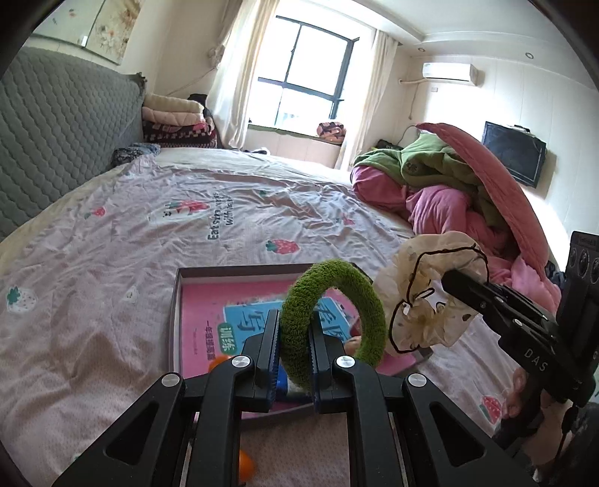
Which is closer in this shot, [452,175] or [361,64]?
[452,175]

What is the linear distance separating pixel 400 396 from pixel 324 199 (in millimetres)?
821

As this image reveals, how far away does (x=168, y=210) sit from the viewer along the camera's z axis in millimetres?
491

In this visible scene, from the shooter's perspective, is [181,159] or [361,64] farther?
[361,64]

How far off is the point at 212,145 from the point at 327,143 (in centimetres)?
172.6

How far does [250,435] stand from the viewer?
0.537 ft

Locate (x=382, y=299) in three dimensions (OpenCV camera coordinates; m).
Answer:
(0.070, 0.034, 0.176)

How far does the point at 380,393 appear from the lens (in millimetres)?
62

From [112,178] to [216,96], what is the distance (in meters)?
2.023

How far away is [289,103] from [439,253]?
3661mm

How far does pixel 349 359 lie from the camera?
8.0cm

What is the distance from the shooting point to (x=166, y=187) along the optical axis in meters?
0.617

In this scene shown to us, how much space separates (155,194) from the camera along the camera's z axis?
554 mm

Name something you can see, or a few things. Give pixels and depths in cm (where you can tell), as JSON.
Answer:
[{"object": "green ring", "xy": [333, 318]}, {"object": "window", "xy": [307, 75]}, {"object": "shallow box", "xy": [176, 300], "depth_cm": 26.8}, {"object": "bed", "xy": [112, 244], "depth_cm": 33.2}]

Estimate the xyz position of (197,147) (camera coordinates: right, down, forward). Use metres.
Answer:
(-0.722, -0.798, 1.444)

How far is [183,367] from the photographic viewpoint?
0.208 m

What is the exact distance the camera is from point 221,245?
1.437 ft

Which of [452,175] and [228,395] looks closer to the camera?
[228,395]
